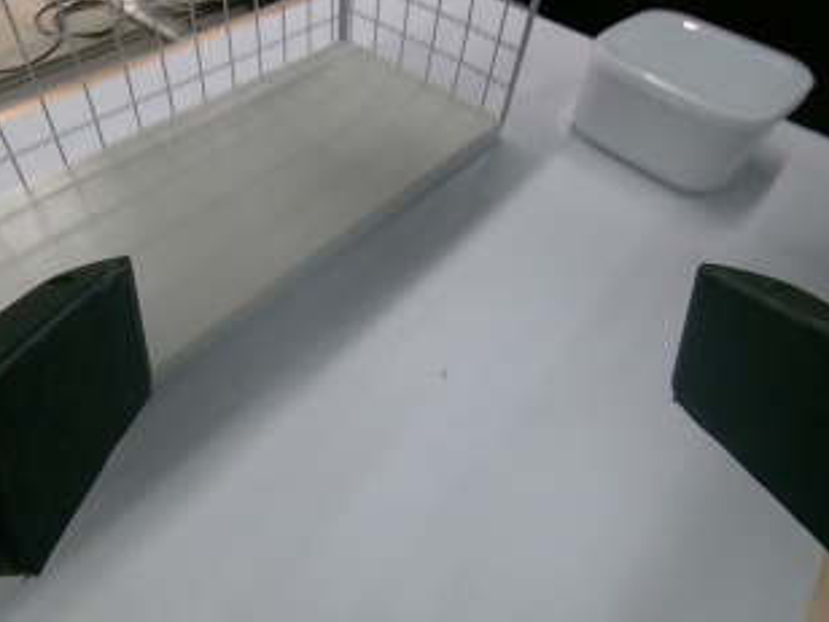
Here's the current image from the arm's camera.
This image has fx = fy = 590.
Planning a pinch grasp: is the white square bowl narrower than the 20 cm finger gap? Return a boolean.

true

